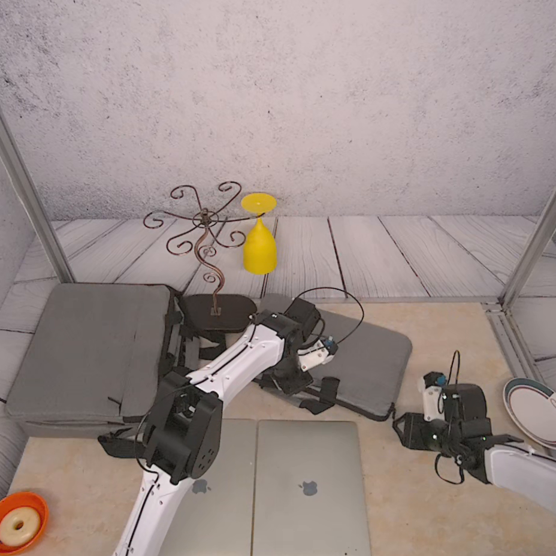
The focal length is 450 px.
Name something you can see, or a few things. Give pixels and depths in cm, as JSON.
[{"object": "silver apple laptop", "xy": [201, 529], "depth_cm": 108.8}, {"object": "grey zippered laptop bag", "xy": [97, 357], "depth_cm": 101.4}, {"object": "white donut in bowl", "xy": [17, 528], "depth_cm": 81.7}, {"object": "copper wire jewelry stand", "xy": [214, 311], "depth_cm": 118.8}, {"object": "white plate green red rim", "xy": [541, 414], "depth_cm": 102.2}]
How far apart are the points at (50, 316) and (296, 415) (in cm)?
63.8
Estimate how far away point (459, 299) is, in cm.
125.9
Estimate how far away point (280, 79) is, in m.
0.86
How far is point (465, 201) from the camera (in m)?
1.05
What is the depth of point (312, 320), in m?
0.85
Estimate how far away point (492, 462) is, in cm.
63.8
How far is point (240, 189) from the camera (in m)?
1.00
